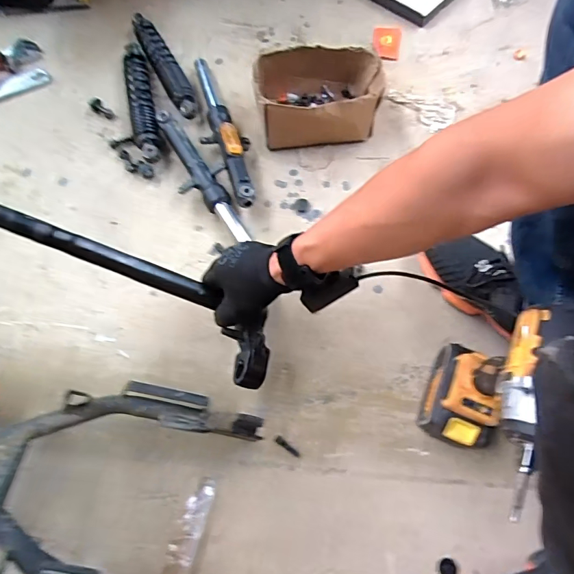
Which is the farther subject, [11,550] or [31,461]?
[31,461]

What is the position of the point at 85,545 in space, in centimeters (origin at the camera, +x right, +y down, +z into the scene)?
(-25.0, 32.1, 51.8)

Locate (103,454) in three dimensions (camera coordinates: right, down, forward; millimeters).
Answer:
(-247, 225, 561)

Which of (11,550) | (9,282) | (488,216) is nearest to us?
(488,216)

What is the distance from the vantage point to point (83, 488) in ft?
1.785

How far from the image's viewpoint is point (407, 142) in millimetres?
752

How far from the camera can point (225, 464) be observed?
55.5 cm

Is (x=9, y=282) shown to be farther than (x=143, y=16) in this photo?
No

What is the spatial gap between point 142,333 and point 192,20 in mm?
665

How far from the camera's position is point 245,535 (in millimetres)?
518

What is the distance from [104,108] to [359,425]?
2.378ft

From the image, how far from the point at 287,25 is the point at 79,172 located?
0.525m

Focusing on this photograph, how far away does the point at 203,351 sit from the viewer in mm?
618

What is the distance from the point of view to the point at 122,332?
2.064ft

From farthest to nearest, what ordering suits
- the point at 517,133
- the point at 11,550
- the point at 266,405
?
1. the point at 266,405
2. the point at 11,550
3. the point at 517,133

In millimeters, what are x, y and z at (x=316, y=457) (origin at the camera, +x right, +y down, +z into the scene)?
(39, 228, 559)

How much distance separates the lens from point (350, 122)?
0.699 metres

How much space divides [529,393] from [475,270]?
0.882 ft

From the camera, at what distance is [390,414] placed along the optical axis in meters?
0.579

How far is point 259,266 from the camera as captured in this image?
478mm

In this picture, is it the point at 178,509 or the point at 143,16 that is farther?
the point at 143,16

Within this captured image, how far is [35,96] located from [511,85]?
0.924 meters

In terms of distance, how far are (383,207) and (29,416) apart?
563 mm
